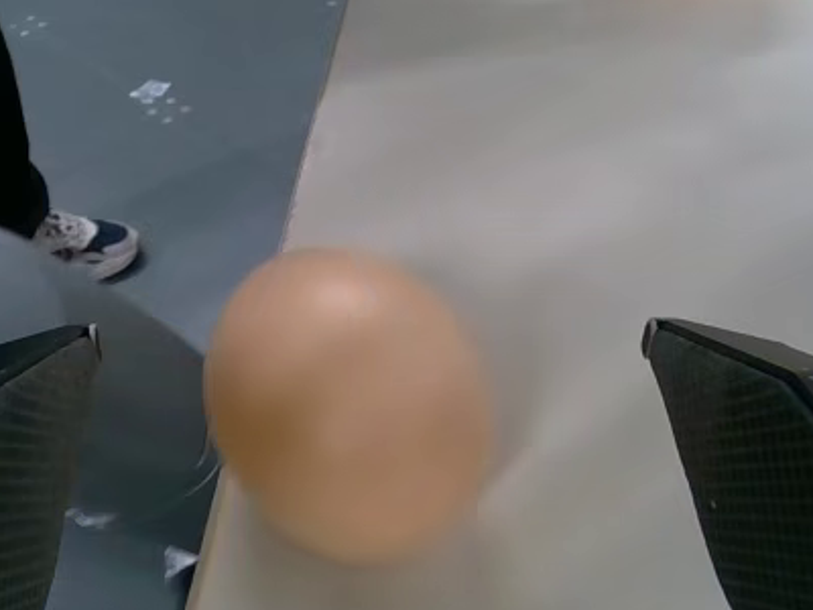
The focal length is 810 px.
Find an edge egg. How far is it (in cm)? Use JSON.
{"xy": [348, 405], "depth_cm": 11.9}
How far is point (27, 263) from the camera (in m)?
0.31
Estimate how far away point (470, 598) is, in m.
0.12
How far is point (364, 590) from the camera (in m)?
0.12
